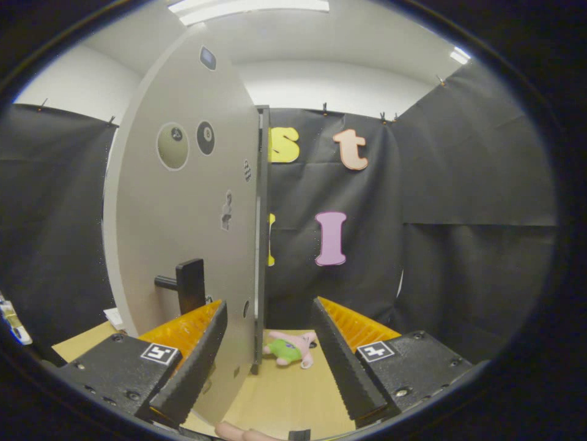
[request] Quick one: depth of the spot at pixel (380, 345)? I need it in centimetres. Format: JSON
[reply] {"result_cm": 7.4}
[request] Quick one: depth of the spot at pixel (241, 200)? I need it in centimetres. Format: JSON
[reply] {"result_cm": 35.4}
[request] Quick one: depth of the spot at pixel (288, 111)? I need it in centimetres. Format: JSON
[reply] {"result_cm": 107.4}
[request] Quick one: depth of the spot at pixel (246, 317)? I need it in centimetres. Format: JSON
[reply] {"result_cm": 39.6}
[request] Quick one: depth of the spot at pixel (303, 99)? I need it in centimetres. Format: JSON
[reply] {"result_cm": 111.6}
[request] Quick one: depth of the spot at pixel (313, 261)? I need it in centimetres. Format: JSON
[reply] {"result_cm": 106.1}
